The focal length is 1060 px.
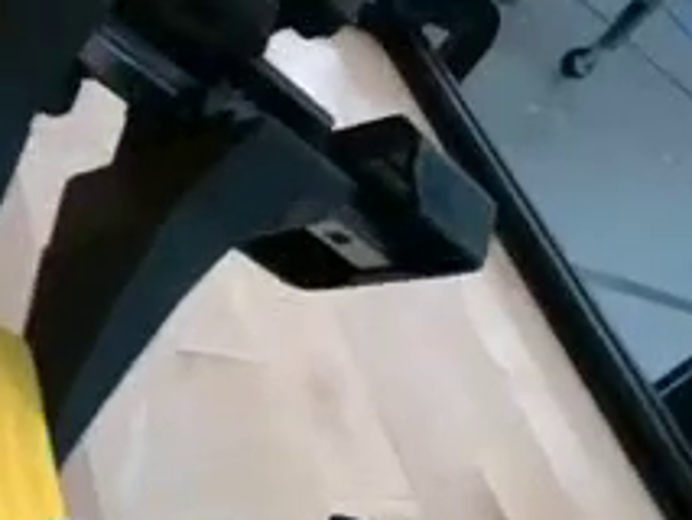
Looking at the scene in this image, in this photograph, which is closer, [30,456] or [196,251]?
[30,456]

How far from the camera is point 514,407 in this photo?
499 millimetres

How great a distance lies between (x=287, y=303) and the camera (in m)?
0.444

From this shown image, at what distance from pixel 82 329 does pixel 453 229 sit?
0.083m

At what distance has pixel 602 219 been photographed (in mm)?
3311

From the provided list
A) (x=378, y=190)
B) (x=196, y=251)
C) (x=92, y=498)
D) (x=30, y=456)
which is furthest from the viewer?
(x=92, y=498)

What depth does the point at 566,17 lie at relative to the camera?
4.556m

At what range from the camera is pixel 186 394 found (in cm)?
36.5

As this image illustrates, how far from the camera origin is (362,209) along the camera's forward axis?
230mm

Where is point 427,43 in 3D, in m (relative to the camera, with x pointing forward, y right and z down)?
(0.710, 0.046, -0.134)

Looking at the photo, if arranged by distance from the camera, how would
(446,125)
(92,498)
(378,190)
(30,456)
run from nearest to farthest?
(30,456) → (378,190) → (92,498) → (446,125)

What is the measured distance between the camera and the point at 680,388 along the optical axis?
1.676m

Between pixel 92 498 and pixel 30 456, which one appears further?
pixel 92 498

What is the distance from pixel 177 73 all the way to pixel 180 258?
37 millimetres

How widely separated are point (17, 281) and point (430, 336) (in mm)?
210

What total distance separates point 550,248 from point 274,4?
1.387 ft

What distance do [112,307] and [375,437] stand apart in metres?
0.248

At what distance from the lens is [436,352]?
49.1 centimetres

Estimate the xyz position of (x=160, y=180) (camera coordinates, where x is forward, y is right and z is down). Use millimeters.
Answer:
(200, -35, -15)

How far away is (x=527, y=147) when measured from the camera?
3367mm

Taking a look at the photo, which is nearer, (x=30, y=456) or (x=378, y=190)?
(x=30, y=456)

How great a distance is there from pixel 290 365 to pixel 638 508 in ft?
0.613

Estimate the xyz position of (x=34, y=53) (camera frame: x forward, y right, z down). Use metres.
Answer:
(0.164, -0.049, -0.033)
